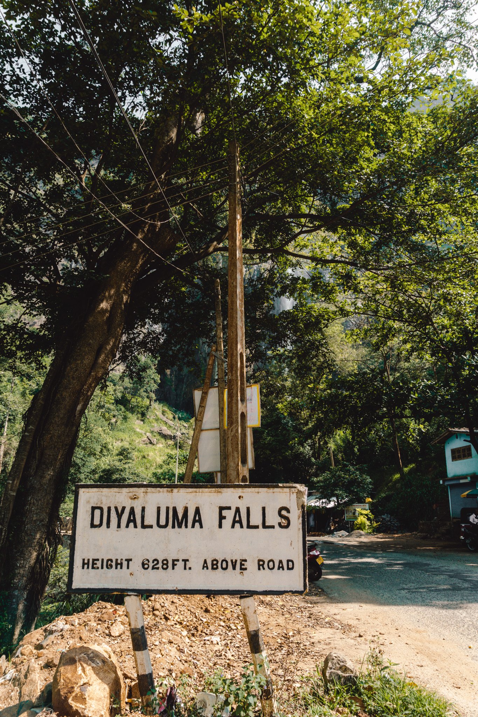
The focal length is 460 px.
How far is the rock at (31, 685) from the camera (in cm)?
411.7
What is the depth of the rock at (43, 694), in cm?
383.6
